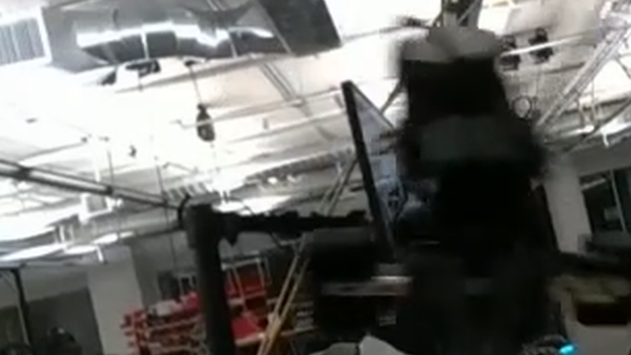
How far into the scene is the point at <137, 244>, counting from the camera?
The depth is 598 cm.

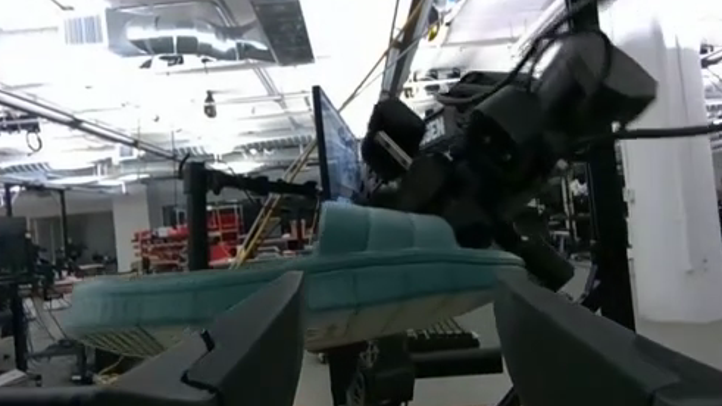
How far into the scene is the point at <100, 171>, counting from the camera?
The depth is 550 cm.

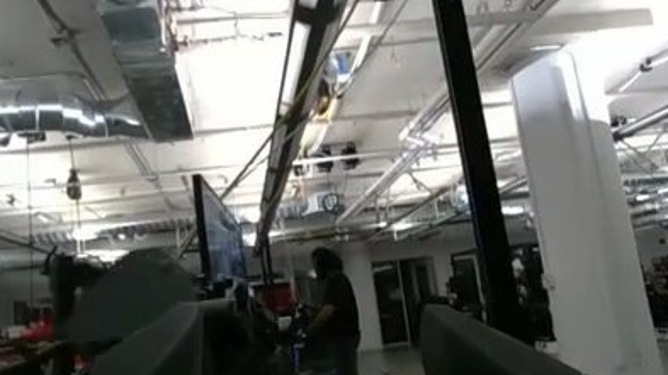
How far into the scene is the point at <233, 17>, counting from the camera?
The depth is 329 cm.

